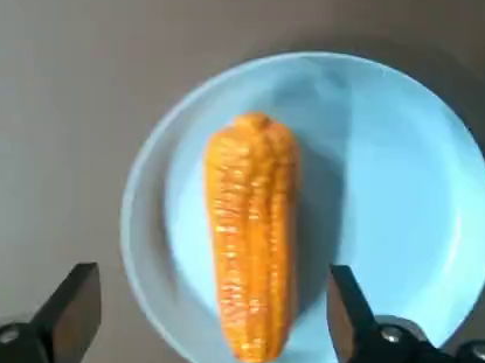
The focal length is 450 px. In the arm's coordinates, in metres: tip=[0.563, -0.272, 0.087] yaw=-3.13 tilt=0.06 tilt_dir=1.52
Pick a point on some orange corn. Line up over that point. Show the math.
Orange corn: at (254, 154)
Going straight down, the gripper lands at: (222, 219)
Error right in the picture ≈ 0.014 m
Error up in the picture ≈ 0.031 m
Picture right, in the arm's axes = (cos(yaw), sin(yaw)) = (cos(-3.13), sin(-3.13)) = (-1.000, -0.012)
Picture up, in the arm's axes = (-sin(yaw), cos(yaw)) = (0.012, -1.000)
Move = error right × picture right + error up × picture up = 0.014 × (-1.000, -0.012) + 0.031 × (0.012, -1.000) = (-0.014, -0.031) m
Target = tip + move = (0.563, -0.272) + (-0.014, -0.031) = (0.549, -0.303) m
Length of the move = √((-0.014)² + (-0.031)²) = 0.034 m
Lined up before the move (within 0.02 m)? 0.034 ≥ 0.02, so no
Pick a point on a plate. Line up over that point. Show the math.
Plate: at (396, 207)
Going straight down, the gripper lands at: (222, 219)
Error right in the picture ≈ 0.089 m
Error up in the picture ≈ -0.007 m (measured in the arm's xy plane; from this camera angle, the point appears above the landing spot)
Picture right, in the arm's axes = (cos(yaw), sin(yaw)) = (cos(-3.13), sin(-3.13)) = (-1.000, -0.012)
Picture up, in the arm's axes = (-sin(yaw), cos(yaw)) = (0.012, -1.000)
Move = error right × picture right + error up × picture up = 0.089 × (-1.000, -0.012) + (-0.007) × (0.012, -1.000) = (-0.089, 0.006) m
Target = tip + move = (0.563, -0.272) + (-0.089, 0.006) = (0.474, -0.266) m
Length of the move = √((-0.089)² + 0.006²) = 0.089 m
Lined up before the move (within 0.02 m)? 0.089 ≥ 0.02, so no
